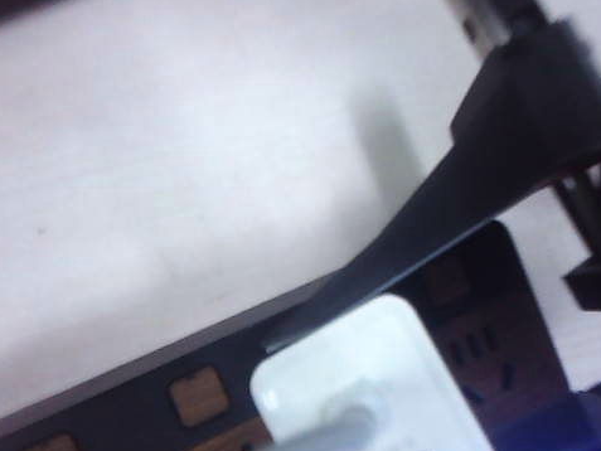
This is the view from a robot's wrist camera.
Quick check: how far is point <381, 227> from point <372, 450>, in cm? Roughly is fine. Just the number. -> 12
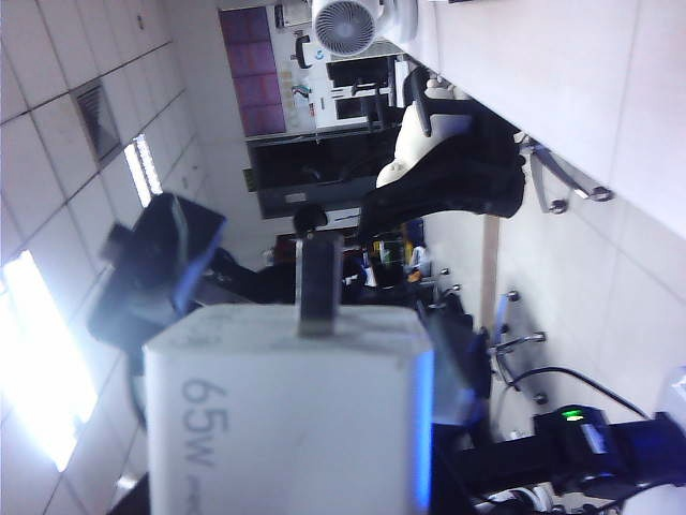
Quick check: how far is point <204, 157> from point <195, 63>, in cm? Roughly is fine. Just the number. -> 115
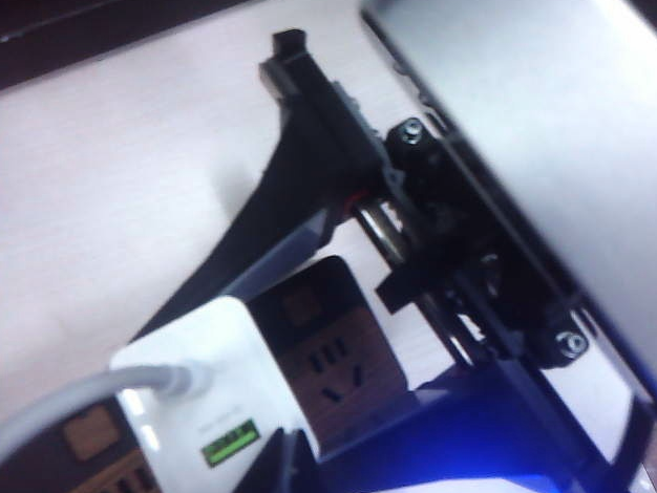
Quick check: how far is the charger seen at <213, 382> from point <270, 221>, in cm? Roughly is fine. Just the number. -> 4
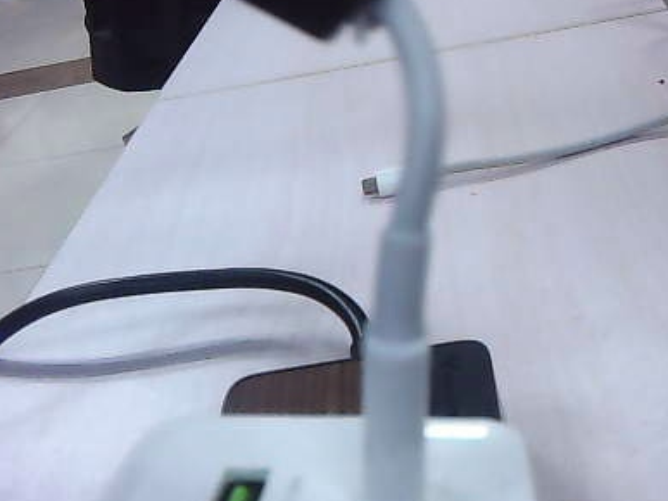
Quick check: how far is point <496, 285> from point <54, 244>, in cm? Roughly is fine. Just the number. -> 201
